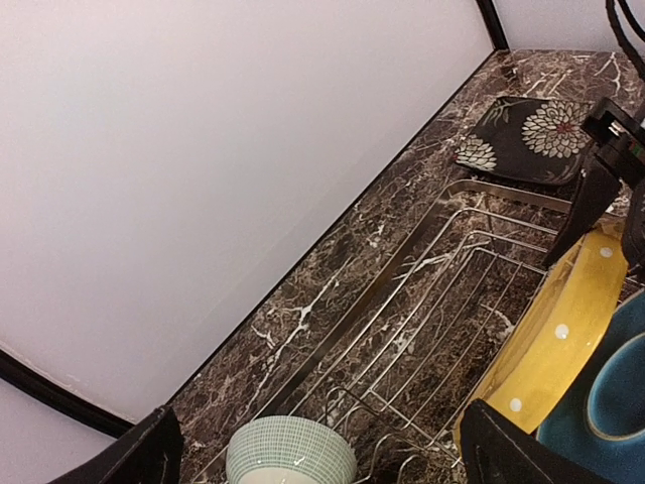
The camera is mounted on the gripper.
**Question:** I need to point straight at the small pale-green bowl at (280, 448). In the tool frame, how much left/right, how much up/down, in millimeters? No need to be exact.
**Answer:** Left 27mm, down 137mm

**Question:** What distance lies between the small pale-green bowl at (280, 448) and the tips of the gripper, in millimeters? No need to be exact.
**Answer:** Roughly 160mm

